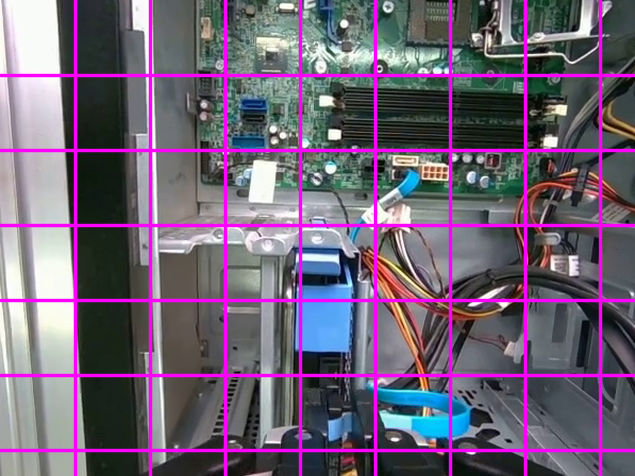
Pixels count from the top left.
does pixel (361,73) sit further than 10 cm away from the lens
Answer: Yes
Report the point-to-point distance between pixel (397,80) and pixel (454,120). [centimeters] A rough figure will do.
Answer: 5 cm
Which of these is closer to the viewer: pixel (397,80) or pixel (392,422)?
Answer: Pixel (392,422)
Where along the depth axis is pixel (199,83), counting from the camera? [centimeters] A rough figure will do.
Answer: 27 cm
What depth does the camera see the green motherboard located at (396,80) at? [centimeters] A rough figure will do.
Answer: 28 cm
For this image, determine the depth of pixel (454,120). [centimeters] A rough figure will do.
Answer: 28 cm
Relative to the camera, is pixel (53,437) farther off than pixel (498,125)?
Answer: Yes
